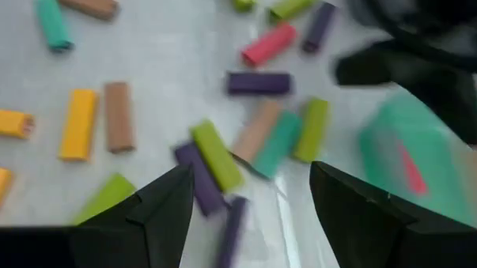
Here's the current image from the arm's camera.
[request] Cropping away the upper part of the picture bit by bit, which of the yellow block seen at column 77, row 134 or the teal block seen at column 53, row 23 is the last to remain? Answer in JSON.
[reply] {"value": "the yellow block"}
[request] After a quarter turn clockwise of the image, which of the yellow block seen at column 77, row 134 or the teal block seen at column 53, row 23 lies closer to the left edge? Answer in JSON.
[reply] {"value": "the yellow block"}
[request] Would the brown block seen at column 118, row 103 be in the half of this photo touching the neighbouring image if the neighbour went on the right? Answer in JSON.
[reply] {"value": "no"}
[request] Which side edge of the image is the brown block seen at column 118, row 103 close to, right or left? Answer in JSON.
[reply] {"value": "left"}
